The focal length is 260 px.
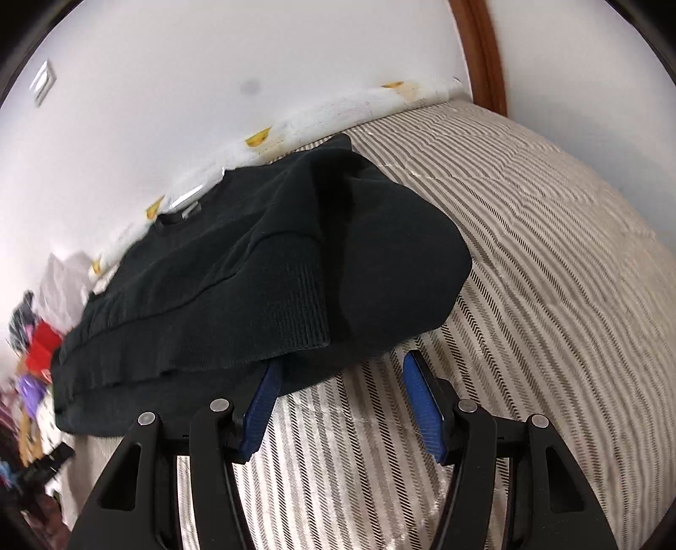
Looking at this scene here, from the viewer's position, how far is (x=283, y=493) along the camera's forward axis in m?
0.104

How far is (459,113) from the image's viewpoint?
12.06 inches

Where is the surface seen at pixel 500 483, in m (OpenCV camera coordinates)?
(0.073, 0.089, 0.076)

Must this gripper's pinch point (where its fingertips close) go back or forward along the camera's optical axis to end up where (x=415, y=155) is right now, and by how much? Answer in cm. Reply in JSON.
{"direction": "forward", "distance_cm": 13.1}

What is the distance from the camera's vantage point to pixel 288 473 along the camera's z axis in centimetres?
11.2

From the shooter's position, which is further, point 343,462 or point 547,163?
point 547,163

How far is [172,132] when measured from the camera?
13.20 inches

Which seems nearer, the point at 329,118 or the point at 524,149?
the point at 524,149

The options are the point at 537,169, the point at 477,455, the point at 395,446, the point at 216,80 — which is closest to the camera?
the point at 477,455

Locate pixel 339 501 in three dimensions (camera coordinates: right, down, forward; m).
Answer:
(-0.001, 0.104, 0.095)

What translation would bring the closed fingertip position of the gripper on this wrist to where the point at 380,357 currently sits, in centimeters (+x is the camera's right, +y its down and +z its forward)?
(2.1, 0.2, 1.0)

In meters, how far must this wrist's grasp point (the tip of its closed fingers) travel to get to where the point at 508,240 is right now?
0.138

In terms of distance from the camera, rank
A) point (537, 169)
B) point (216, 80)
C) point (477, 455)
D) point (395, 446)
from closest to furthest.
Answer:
point (477, 455), point (395, 446), point (537, 169), point (216, 80)

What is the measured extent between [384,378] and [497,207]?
15.9 cm

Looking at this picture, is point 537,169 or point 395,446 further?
point 537,169

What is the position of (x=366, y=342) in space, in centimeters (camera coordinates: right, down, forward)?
(1.2, 2.6, 12.3)

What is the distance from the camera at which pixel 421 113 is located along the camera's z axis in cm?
33.7

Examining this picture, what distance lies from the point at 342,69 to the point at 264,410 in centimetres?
47.9

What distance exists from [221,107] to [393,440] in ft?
1.644

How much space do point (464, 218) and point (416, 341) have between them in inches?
4.26

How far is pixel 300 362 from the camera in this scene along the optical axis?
0.401ft

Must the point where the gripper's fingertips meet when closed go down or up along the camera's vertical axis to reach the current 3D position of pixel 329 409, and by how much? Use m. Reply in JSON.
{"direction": "down", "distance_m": 0.029}

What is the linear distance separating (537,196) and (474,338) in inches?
5.83

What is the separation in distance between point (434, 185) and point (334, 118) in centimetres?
24.9

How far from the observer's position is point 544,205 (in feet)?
0.522

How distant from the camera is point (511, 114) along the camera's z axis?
360 mm

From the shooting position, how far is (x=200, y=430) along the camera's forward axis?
0.061 meters
